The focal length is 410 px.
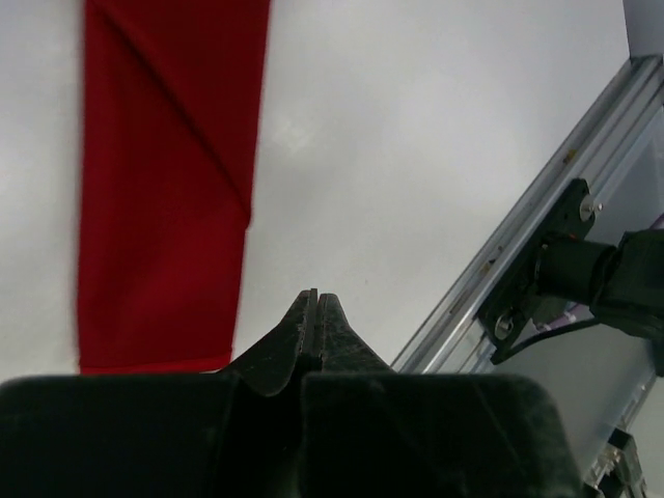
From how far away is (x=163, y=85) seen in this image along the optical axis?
18.9 cm

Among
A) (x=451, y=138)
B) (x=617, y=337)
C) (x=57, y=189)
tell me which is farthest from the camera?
(x=617, y=337)

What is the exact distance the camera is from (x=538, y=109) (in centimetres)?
37.7

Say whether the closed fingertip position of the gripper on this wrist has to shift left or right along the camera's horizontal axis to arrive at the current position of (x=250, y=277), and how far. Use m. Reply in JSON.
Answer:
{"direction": "left", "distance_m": 0.045}

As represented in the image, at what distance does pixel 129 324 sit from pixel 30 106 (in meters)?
0.108

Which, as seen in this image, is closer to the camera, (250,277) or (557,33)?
(250,277)

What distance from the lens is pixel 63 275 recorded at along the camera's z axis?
0.190 meters

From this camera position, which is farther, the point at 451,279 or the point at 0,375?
the point at 451,279

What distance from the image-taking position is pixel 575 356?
1.760 ft

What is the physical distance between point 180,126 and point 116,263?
2.92 inches

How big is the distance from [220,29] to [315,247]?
13.5 cm

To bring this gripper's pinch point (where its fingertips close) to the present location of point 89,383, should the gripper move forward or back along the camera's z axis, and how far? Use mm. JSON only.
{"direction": "back", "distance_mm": 116}

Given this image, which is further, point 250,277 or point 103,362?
point 250,277

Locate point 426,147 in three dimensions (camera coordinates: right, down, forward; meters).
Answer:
(0.069, -0.081, 0.306)

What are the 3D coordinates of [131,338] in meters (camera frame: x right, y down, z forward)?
(-0.106, 0.044, 0.209)

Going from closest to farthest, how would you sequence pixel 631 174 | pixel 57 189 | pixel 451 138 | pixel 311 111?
pixel 57 189
pixel 311 111
pixel 451 138
pixel 631 174

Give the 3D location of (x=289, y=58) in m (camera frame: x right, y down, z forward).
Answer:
(-0.026, -0.112, 0.230)

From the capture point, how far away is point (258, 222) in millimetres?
241

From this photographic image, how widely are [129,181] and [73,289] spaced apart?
0.059 m

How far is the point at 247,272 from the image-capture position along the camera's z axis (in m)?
0.244

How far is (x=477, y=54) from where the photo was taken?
0.315 meters

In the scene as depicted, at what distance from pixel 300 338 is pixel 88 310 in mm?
151

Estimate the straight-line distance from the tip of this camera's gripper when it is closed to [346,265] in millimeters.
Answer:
138

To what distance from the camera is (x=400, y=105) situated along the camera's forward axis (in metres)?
0.282

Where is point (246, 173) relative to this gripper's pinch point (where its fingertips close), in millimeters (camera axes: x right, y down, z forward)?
(-44, -62, 78)

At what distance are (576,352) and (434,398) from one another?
23.82 inches

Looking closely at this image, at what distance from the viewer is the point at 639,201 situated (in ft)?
1.784
